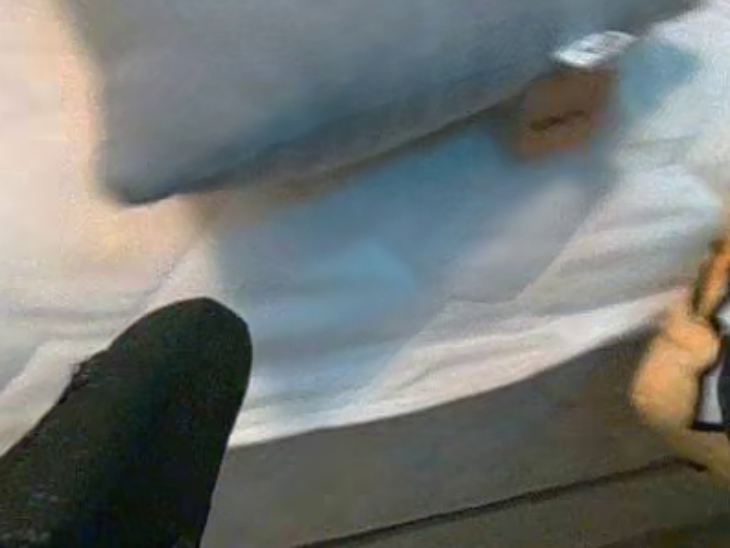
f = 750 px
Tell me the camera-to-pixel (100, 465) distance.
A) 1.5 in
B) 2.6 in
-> B) 2.6 in
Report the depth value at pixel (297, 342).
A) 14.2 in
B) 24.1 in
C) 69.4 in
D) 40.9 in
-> A) 14.2 in
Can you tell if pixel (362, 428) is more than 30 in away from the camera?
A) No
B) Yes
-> A) No
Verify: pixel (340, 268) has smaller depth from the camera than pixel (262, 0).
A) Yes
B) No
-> B) No
